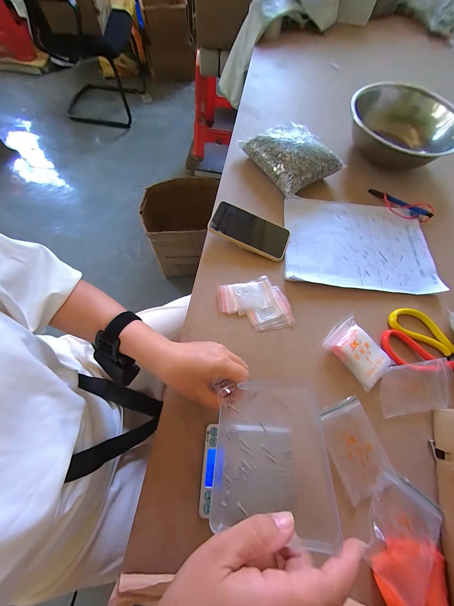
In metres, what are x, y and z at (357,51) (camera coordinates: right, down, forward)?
(0.430, -0.828, 0.703)

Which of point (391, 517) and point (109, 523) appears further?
point (109, 523)

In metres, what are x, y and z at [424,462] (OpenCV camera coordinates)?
(0.289, 0.233, 0.313)

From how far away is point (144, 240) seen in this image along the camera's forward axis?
1.244 meters

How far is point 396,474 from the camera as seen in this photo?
303mm

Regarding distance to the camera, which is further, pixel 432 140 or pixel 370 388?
pixel 432 140

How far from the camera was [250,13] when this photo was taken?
814mm

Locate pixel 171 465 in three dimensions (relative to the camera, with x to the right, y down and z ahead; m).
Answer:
(-0.077, 0.224, 0.295)

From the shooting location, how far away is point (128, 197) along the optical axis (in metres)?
1.383

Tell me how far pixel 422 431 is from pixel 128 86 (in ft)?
9.145

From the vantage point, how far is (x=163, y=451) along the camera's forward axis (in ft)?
0.987

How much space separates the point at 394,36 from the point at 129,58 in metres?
1.954

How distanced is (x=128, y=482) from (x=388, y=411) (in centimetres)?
47.6

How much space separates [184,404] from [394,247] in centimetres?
50.3

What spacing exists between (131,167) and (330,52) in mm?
1305

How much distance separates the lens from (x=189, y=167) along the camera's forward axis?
1.443 metres

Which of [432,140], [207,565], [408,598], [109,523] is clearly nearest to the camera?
[207,565]

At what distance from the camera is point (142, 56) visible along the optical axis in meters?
1.656

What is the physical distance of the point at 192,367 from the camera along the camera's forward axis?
26.4 centimetres

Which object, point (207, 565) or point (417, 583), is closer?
point (207, 565)

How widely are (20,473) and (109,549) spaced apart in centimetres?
30.4

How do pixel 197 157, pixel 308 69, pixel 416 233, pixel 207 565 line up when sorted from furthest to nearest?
pixel 197 157
pixel 308 69
pixel 416 233
pixel 207 565

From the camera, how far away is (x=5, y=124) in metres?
1.644
